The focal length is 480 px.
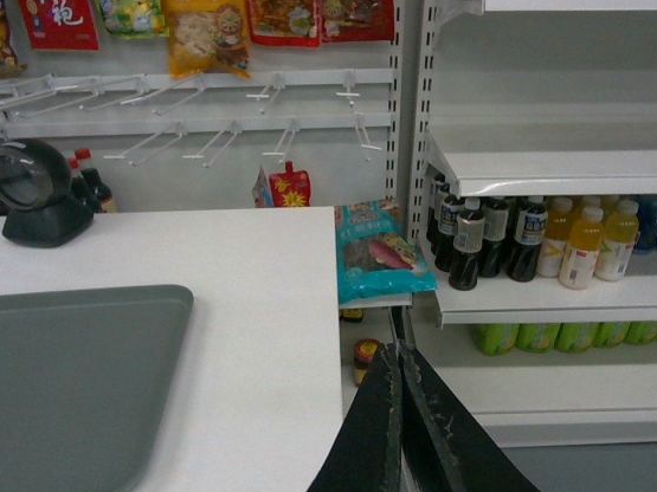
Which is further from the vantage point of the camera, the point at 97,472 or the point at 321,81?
the point at 321,81

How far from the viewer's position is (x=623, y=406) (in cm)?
102.5

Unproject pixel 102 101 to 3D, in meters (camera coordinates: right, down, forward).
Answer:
(-0.498, -0.320, 1.069)

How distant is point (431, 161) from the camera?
1046mm

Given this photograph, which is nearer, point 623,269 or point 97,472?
point 97,472

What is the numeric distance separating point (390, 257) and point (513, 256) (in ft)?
0.938

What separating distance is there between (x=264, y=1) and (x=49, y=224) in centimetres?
60.1

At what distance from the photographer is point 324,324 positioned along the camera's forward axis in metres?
0.479

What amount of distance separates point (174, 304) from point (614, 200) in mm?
931

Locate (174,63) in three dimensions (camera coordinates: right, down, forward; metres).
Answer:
(-0.322, -0.384, 1.010)

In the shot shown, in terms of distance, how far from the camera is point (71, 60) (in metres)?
1.024

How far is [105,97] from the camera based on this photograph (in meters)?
1.066

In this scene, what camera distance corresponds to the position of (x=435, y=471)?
0.071 m

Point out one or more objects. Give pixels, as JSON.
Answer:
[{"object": "silver tray", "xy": [56, 392]}]

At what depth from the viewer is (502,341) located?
3.747 ft

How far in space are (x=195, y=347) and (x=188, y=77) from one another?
2.464 feet

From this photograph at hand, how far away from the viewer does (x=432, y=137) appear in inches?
40.50

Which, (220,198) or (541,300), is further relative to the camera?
(220,198)
